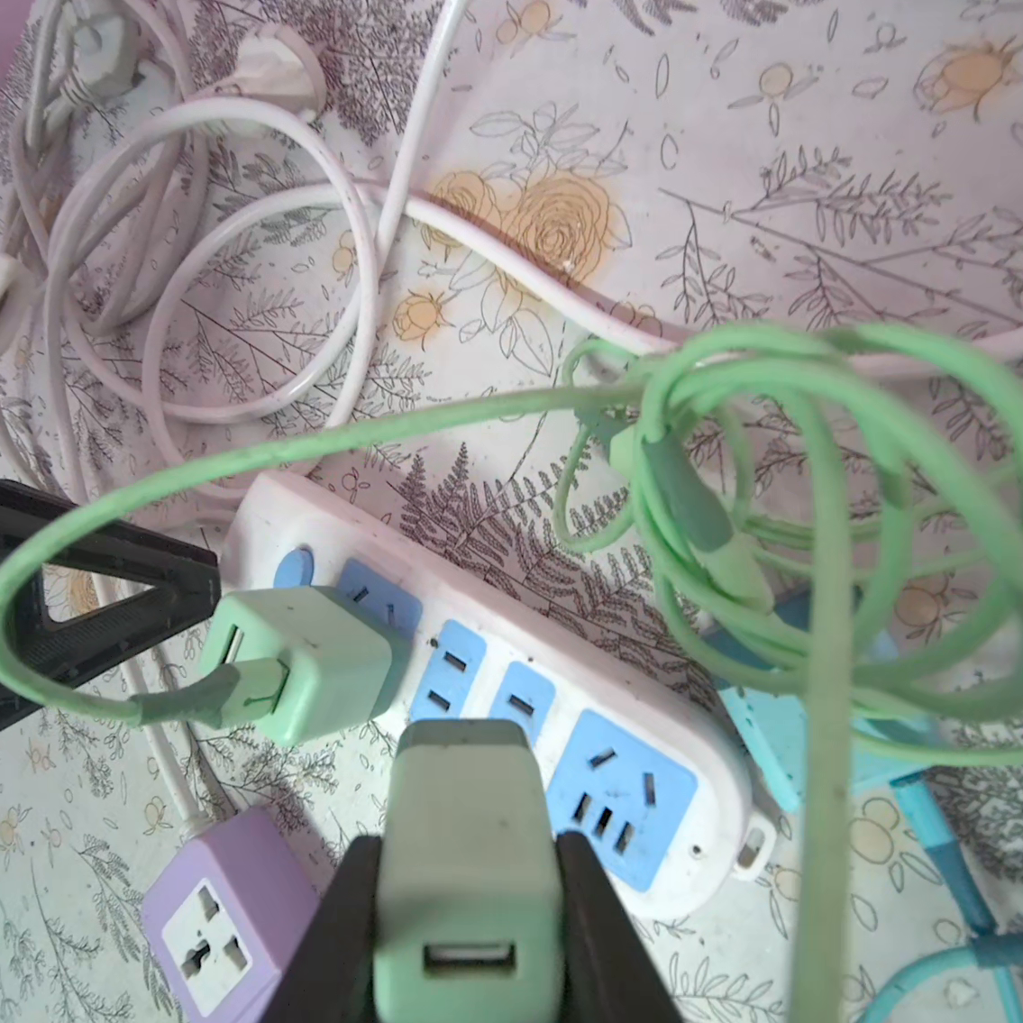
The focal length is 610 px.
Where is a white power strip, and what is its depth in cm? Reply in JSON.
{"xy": [297, 534], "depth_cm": 21.2}
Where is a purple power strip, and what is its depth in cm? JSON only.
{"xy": [238, 858], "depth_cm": 22.7}
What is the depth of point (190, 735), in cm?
27.2
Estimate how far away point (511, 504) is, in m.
0.213
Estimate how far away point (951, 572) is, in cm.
16.0
